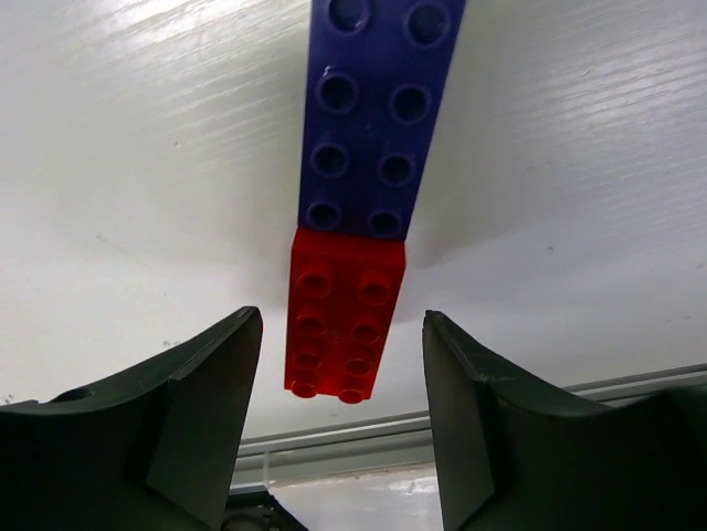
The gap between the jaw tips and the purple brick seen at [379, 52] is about 0.09 m.
